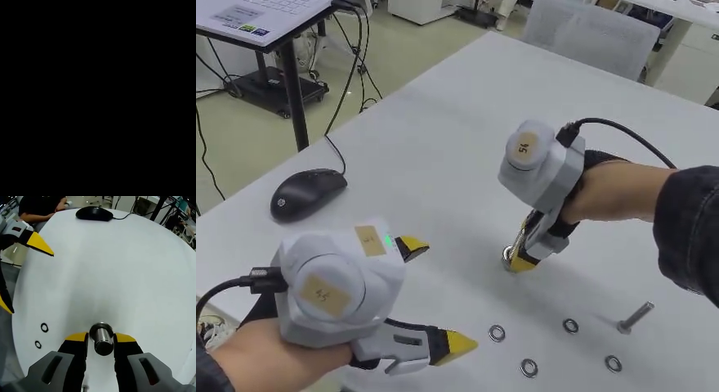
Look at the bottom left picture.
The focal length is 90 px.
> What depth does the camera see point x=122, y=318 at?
139 millimeters.
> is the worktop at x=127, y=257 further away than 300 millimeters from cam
No.
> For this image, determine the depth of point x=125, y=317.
139 millimeters.
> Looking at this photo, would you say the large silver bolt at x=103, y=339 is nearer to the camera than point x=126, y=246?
Yes.
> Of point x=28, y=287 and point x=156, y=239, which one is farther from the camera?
Point x=156, y=239.
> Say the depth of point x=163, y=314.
139 millimeters.
